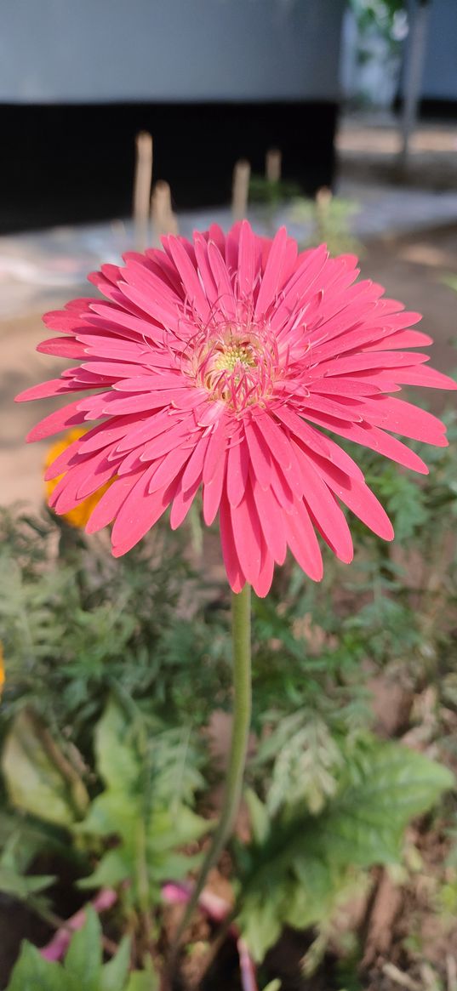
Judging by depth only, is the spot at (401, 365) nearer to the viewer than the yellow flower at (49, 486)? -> Yes
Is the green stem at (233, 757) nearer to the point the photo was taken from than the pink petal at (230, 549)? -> No
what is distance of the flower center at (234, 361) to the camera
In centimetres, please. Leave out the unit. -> 26.2
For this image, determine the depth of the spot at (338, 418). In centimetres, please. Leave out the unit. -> 23.8
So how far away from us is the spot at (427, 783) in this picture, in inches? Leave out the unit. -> 15.0
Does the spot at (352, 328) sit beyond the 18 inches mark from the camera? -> No
